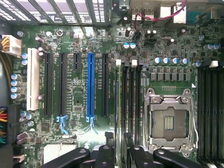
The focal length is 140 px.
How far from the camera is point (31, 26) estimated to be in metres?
0.202

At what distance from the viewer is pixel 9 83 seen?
198 millimetres

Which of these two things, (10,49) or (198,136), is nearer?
(10,49)

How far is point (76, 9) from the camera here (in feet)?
0.536

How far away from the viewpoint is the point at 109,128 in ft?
0.669

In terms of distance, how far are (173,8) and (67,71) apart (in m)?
0.169

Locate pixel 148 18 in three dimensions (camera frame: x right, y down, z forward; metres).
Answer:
(0.051, -0.093, 0.191)

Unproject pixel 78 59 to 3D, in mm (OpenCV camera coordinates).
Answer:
(-47, -37, 196)

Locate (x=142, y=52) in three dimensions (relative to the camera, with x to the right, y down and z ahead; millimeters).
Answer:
(46, -50, 206)

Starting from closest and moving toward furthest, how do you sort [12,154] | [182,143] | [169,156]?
1. [169,156]
2. [12,154]
3. [182,143]

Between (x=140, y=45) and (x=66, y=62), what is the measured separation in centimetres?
11.3

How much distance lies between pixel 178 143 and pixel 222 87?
110mm

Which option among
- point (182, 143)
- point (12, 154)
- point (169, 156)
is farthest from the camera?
point (182, 143)

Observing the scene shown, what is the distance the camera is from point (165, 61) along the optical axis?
198 millimetres

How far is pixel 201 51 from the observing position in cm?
20.9

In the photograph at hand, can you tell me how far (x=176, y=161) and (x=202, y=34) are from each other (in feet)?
0.668

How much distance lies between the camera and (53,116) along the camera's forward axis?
203mm

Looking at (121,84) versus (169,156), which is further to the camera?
(121,84)

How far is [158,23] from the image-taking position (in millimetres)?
196

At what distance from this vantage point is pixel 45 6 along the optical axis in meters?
0.156

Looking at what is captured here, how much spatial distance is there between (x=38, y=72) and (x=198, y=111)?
0.245 metres

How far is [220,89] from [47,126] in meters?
0.265

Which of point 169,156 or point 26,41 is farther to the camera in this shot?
point 26,41
